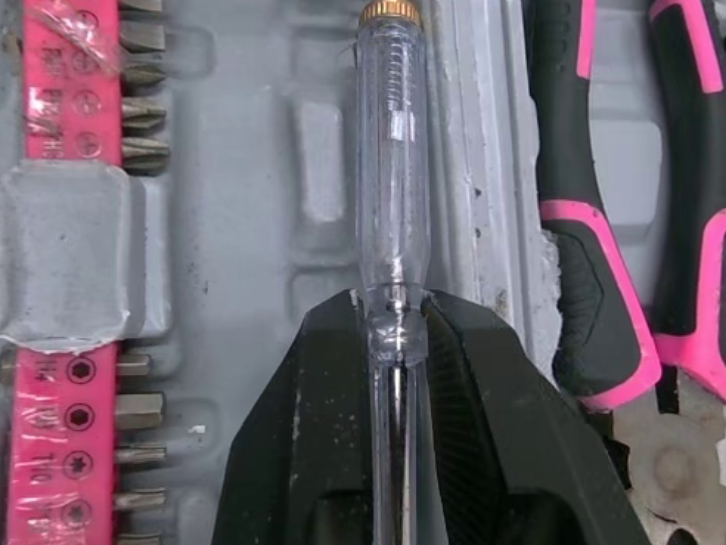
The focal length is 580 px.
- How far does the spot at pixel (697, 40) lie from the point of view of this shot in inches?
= 5.1
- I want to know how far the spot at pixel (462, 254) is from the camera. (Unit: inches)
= 4.3
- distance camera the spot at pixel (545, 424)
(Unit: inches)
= 2.5
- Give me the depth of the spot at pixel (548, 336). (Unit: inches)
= 4.5
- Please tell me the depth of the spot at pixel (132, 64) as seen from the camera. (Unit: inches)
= 4.1
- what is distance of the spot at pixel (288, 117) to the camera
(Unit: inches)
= 4.4
